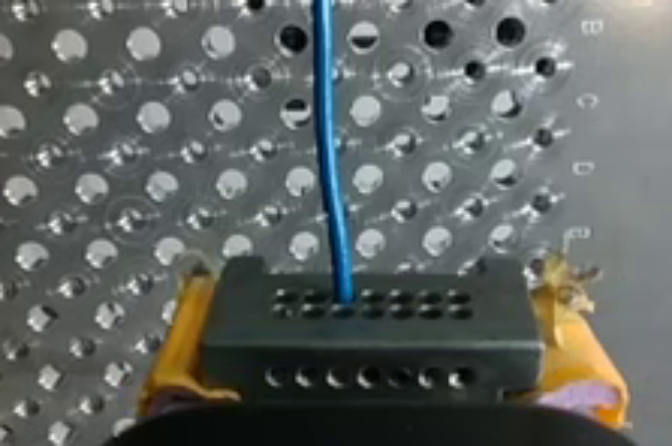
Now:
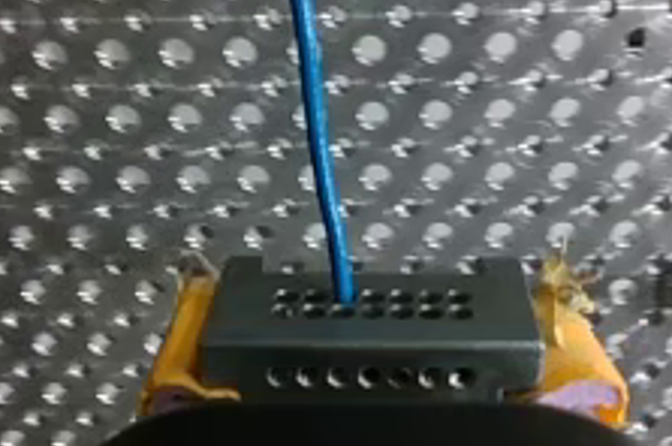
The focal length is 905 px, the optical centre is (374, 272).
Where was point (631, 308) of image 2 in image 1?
hidden
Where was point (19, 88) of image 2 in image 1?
out of view
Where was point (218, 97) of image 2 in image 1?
out of view
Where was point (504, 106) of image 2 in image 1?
[93, 181]
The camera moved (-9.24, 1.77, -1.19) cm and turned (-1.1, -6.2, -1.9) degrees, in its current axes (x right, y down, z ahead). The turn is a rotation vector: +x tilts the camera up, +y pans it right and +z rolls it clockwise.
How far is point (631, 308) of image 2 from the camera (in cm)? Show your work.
Same point in image 1: hidden, so can't triangulate
Depth by eye ≈ 32.4 cm
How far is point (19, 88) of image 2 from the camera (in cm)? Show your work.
Same point in image 1: out of view, so can't triangulate
Depth by eye ≈ 28.8 cm
